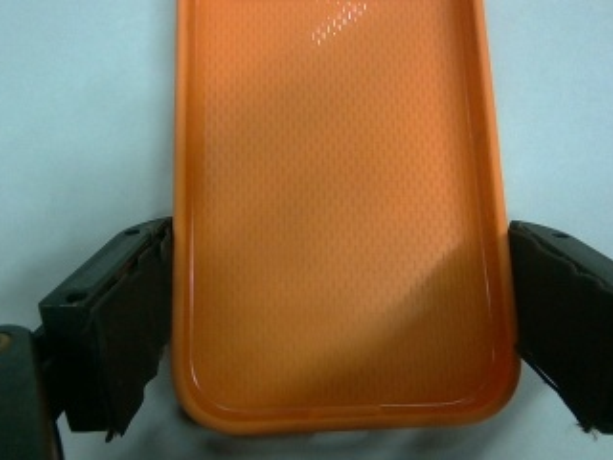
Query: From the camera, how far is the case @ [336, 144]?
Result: 9.5cm.
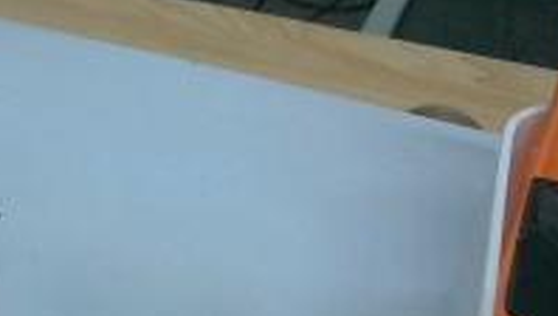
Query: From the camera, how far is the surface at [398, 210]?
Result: 30.4cm.
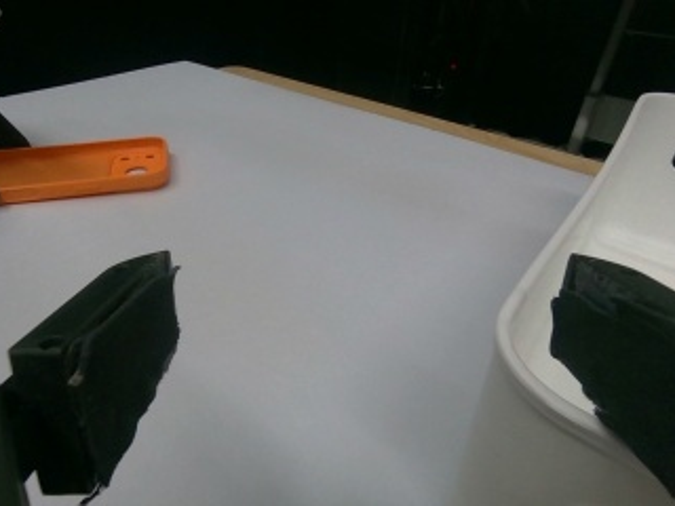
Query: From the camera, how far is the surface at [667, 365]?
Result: 6.8cm.
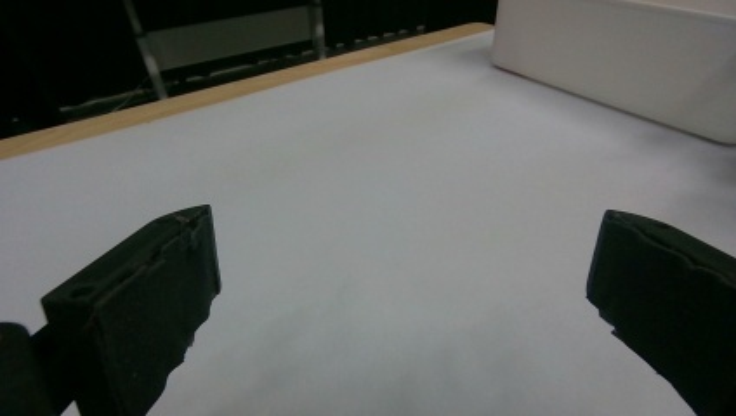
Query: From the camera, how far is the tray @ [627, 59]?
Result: 34.3cm.
